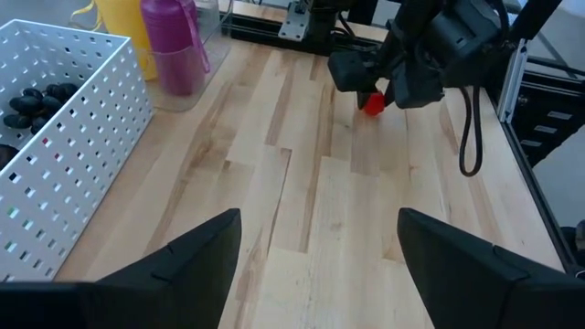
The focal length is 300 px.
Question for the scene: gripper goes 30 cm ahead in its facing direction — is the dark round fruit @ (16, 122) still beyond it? No.
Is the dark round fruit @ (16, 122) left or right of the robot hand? Left.
